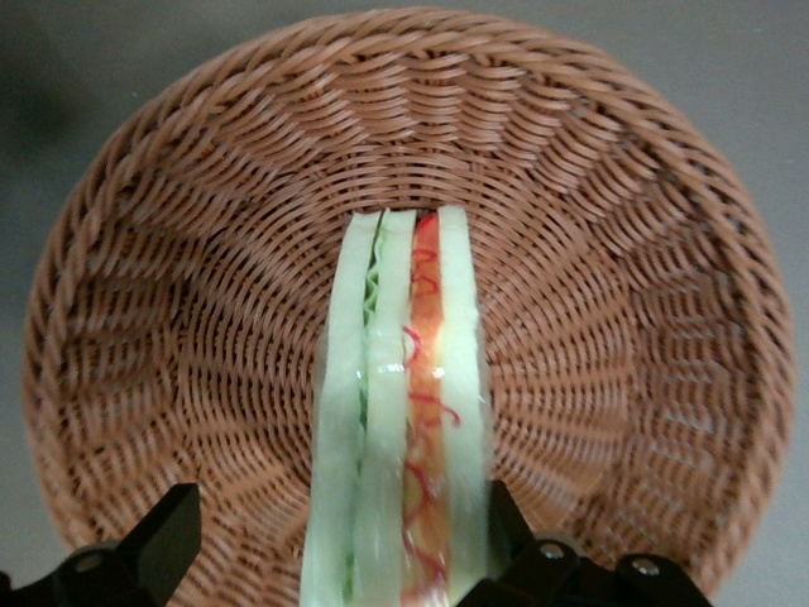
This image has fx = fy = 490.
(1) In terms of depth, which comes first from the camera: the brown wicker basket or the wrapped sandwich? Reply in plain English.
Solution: The wrapped sandwich, it seems.
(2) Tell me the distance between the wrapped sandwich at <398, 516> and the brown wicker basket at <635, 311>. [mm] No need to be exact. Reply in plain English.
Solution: Approximately 149 mm.
